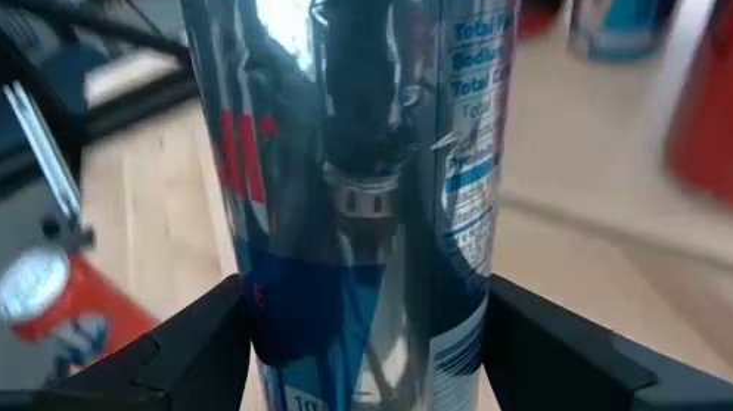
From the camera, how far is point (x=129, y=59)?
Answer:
72 cm
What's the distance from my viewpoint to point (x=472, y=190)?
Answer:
8 cm
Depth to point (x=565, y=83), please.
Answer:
28 cm
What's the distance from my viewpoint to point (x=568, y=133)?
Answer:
26 cm
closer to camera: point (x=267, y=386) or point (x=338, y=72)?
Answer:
point (x=338, y=72)
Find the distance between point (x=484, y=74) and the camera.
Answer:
7 cm
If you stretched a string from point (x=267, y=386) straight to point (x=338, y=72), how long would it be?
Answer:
7 cm
